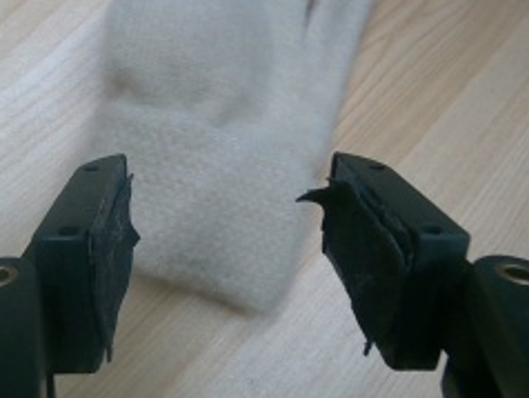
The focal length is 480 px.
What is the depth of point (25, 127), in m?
0.159
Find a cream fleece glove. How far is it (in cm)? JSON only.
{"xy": [232, 38], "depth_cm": 16.8}
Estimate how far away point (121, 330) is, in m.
0.146
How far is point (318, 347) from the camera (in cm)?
15.8
